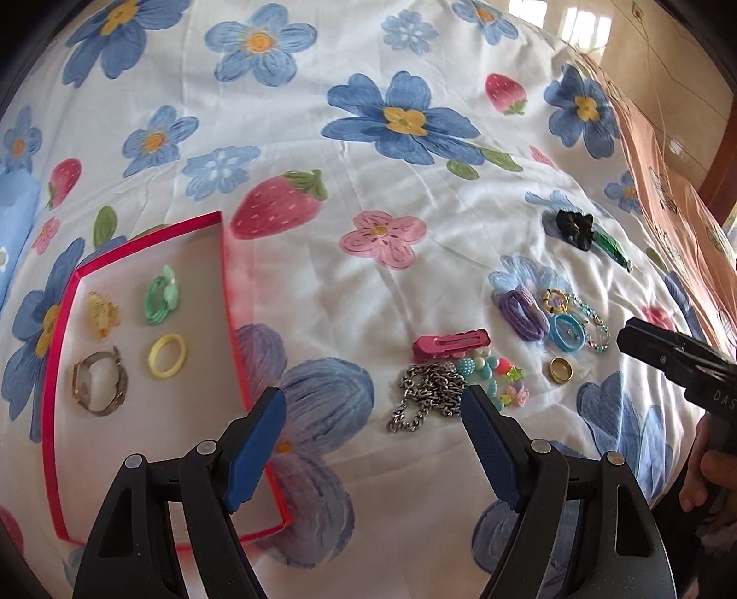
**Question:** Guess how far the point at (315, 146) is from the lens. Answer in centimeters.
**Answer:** 34.5

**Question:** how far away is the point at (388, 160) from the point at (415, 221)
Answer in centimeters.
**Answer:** 13.4

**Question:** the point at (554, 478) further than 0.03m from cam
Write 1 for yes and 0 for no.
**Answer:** 1

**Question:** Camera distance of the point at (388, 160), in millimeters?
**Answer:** 343

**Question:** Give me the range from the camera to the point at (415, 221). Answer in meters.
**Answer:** 0.276

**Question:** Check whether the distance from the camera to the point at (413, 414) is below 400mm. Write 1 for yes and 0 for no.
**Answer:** 1

